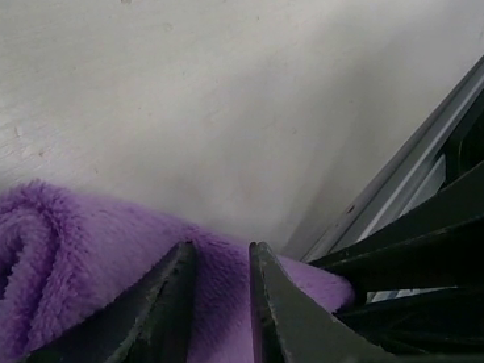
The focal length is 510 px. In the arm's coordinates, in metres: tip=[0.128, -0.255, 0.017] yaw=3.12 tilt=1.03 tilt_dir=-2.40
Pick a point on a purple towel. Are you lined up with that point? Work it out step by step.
Purple towel: pixel (49, 255)
Where the gripper would land if lowered straight down: (210, 246)
Offset right in the image ≈ -0.052 m
Offset up in the image ≈ 0.014 m
Image right, in the arm's axes = (cos(yaw), sin(yaw)) = (cos(3.12), sin(3.12)) = (-1.000, 0.022)
Image up, in the arm's axes = (-sin(yaw), cos(yaw)) = (-0.022, -1.000)
Move = offset right × image right + offset up × image up = -0.052 × (-1.000, 0.022) + 0.014 × (-0.022, -1.000) = (0.052, -0.015) m
Goal = tip + move = (0.128, -0.255) + (0.052, -0.015) = (0.180, -0.270) m
Distance to move = √(0.052² + (-0.015)²) = 0.054 m
Lined up (within 0.02 m)? 0.054 ≥ 0.02, so no
